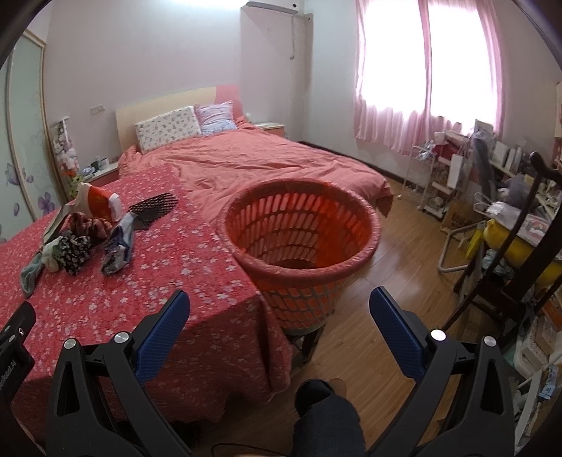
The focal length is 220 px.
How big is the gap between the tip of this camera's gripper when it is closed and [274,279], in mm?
125

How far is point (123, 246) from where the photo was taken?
0.748 feet

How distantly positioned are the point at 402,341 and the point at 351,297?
1.037 metres

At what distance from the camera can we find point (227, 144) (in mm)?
1682

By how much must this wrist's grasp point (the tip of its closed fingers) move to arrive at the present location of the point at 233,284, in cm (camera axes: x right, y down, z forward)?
(-5.2, 2.3, 9.4)

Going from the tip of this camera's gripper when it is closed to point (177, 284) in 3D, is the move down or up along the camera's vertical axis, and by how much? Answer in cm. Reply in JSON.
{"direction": "down", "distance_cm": 2.6}

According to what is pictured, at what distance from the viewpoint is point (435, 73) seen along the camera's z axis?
4.146 ft

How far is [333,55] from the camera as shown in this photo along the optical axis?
2127 millimetres

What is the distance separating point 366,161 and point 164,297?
274.6cm

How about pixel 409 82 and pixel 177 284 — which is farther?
pixel 409 82

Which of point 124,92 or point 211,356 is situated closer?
point 211,356

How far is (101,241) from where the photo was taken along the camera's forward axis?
0.889ft

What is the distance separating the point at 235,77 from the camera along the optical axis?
211.4cm

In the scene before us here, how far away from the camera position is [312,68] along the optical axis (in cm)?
246.9

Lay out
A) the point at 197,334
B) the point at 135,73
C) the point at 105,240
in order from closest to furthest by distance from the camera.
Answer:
the point at 197,334 → the point at 105,240 → the point at 135,73

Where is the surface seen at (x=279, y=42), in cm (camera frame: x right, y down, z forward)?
(-2.2, -252.8, 213.3)

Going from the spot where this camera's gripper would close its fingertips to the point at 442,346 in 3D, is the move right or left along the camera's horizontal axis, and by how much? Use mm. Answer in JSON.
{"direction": "right", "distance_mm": 56}

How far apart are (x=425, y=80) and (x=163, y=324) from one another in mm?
2443

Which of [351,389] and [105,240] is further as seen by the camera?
[351,389]

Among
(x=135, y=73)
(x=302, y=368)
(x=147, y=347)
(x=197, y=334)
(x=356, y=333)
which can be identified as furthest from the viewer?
(x=135, y=73)

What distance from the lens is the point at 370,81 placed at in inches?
74.86

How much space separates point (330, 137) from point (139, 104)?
8.059ft

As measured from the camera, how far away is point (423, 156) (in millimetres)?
1522

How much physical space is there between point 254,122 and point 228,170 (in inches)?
69.66

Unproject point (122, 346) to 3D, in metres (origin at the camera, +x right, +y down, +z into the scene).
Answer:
(-0.056, 0.041, 0.053)

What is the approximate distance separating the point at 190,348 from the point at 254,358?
109 millimetres

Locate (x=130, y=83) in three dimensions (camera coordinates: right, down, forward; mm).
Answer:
(-1548, -1501, 1433)
